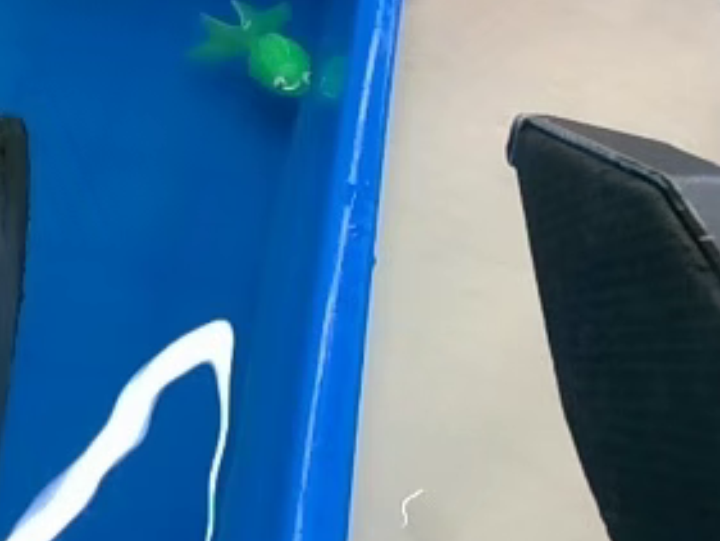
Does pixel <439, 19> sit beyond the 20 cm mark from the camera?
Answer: Yes
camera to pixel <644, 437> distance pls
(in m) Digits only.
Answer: 0.076
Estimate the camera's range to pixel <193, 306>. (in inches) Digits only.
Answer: 8.8
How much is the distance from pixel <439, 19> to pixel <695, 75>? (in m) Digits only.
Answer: 0.088
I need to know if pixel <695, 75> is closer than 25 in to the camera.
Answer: Yes
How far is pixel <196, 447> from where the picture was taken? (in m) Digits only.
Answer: 0.206
